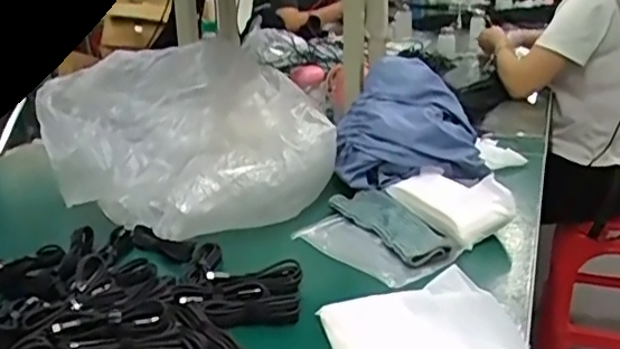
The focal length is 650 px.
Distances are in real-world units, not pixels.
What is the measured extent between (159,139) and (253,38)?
0.930 metres

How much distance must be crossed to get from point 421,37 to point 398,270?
1403 millimetres

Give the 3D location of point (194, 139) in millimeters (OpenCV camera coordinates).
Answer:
(-181, -55, 1012)

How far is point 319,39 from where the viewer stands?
85.98 inches

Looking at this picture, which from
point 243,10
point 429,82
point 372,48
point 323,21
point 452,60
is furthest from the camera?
point 243,10

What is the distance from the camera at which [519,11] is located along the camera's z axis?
2242 mm

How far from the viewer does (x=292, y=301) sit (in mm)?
724

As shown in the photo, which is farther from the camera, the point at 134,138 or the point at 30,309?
the point at 134,138

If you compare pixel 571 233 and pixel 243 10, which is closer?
pixel 571 233

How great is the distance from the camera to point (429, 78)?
995 millimetres

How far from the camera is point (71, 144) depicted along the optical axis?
904mm

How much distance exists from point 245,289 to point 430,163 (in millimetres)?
374

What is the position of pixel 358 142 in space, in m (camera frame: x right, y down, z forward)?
(0.075, -0.049, 0.997)

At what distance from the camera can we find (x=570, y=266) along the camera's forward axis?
1.703 metres

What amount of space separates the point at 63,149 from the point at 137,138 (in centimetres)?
13.3

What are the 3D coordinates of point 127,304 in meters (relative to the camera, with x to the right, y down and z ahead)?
(-0.178, 0.127, 0.630)

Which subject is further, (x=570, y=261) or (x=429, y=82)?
(x=570, y=261)

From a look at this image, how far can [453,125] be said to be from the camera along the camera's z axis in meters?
1.008

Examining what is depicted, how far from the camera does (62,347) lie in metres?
0.603

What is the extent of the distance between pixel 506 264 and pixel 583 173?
31.93 inches

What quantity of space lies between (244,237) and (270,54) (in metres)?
1.039

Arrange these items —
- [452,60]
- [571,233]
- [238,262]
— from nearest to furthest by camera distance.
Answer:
1. [238,262]
2. [571,233]
3. [452,60]

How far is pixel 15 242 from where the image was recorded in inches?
98.27
